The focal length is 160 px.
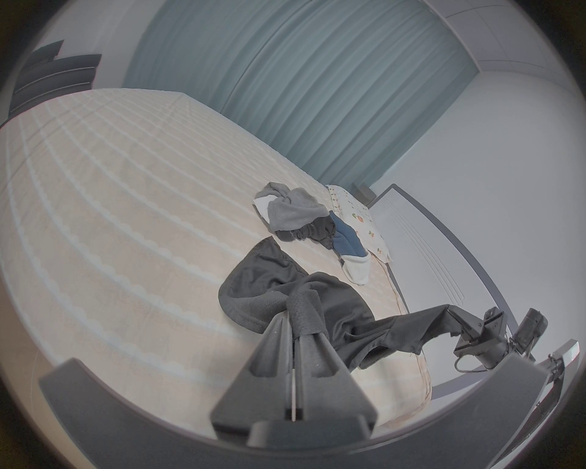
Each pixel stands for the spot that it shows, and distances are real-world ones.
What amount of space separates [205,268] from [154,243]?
0.098 meters

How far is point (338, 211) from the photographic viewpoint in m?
0.971

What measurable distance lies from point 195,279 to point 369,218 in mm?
1245

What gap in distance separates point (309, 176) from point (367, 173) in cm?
78.2

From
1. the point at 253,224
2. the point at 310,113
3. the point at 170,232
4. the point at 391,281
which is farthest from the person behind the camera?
the point at 310,113

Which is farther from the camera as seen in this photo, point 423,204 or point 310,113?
point 310,113

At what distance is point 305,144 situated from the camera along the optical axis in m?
1.416

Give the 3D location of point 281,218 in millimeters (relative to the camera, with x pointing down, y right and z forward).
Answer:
(-42, -30, 420)

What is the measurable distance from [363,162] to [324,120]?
23.23 inches

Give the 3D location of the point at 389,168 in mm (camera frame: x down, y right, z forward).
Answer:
(-719, 1052, 1480)

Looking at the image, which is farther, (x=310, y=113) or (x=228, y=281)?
(x=310, y=113)

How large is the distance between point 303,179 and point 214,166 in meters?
0.688

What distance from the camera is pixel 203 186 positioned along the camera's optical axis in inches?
15.03

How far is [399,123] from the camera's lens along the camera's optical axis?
1187 millimetres

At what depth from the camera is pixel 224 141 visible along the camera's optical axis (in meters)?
0.670

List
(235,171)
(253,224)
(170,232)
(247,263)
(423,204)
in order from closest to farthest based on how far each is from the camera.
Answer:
(170,232) < (247,263) < (253,224) < (235,171) < (423,204)

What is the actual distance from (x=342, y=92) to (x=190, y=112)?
125.0 centimetres

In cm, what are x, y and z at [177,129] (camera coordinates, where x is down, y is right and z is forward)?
(-42.3, -46.4, 47.2)

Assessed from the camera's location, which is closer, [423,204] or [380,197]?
[423,204]

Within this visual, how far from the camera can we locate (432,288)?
0.617m

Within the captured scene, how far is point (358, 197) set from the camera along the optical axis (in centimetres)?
152.9

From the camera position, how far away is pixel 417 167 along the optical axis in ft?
3.691

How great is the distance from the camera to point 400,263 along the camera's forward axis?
0.862 metres
